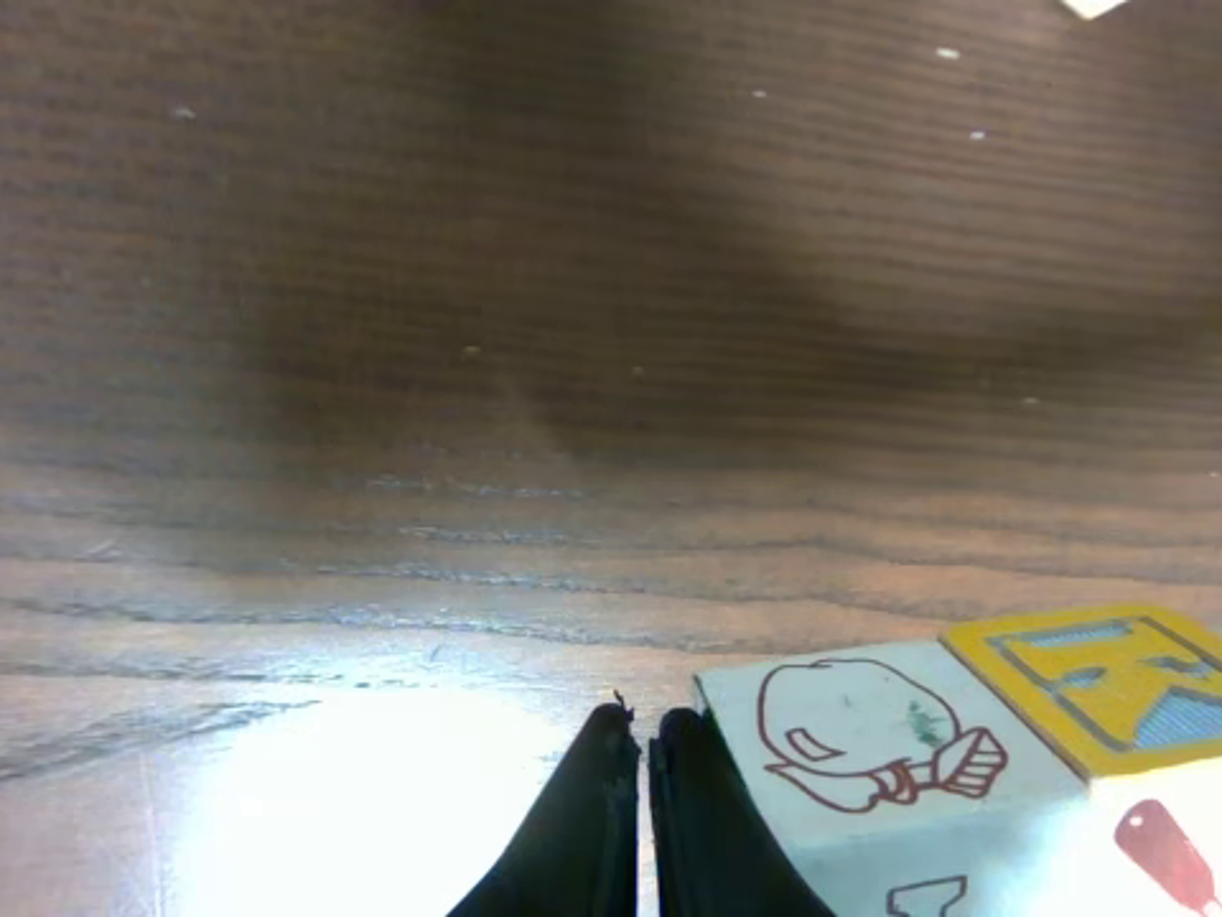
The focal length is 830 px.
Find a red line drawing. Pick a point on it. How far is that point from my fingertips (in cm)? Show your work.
Where the fingertips would meet: pixel (639, 754), depth ≈ 9.5 cm
Red line drawing: pixel (866, 750), depth ≈ 8.4 cm
Ahead = object depth - fingertip depth = 8.4 - 9.5 = -1.1 cm
Right of the fingertips ≈ 2.3 cm
Down from the fingertips ≈ -0.4 cm
Total distance = √(ahead² + right² + down²) = √((-1.1)² + 2.3² + (-0.4)²) = 2.6 cm
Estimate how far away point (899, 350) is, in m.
0.174
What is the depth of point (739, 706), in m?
0.092
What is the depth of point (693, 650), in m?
0.166
